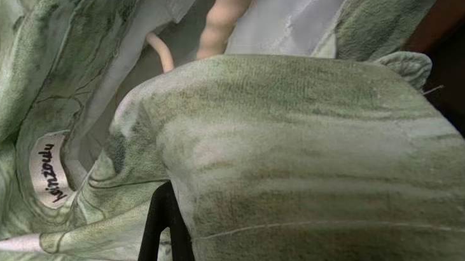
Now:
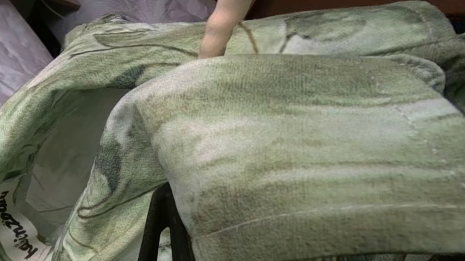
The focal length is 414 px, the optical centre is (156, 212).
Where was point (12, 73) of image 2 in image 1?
out of view
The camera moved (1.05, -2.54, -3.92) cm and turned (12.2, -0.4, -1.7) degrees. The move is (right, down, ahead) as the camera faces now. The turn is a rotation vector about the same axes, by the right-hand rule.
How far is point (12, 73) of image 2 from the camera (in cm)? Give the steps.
Match in image 1: out of view, so can't triangulate
Depth ≈ 83.3 cm
